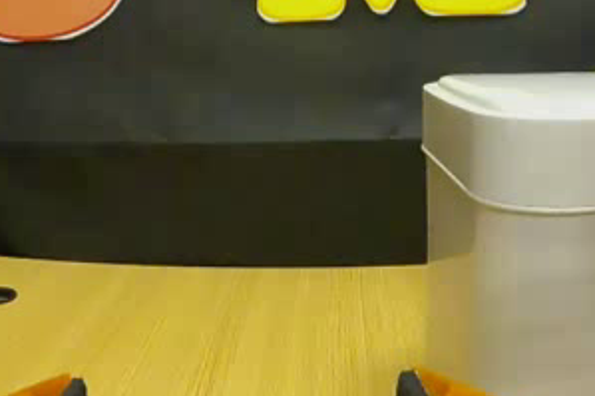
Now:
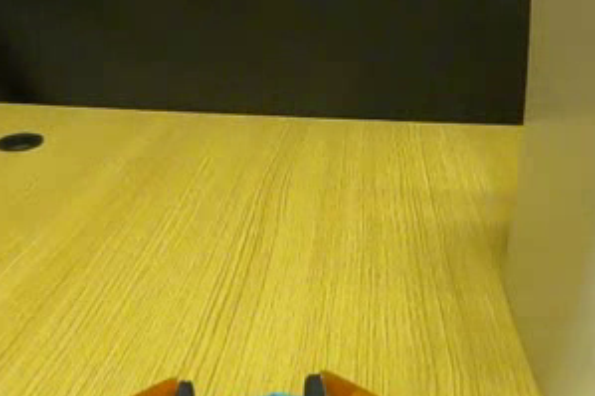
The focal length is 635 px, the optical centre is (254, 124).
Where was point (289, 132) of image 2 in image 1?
[240, 284]
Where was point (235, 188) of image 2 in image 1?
[191, 344]
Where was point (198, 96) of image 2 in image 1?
[157, 248]
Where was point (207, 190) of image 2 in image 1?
[166, 346]
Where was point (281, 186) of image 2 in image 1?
[231, 340]
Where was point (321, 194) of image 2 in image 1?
[266, 347]
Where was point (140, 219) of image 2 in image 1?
[108, 376]
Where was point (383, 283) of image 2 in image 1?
out of view
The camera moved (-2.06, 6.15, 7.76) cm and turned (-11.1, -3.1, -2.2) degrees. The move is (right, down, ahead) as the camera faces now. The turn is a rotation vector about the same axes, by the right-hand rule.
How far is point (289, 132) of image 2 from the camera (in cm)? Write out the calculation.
In image 1: (240, 284)
Lens distortion: too large to triangulate
Depth ≈ 69.1 cm
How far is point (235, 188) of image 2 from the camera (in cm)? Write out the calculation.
In image 1: (191, 344)
Lens distortion: too large to triangulate
Depth ≈ 55.3 cm
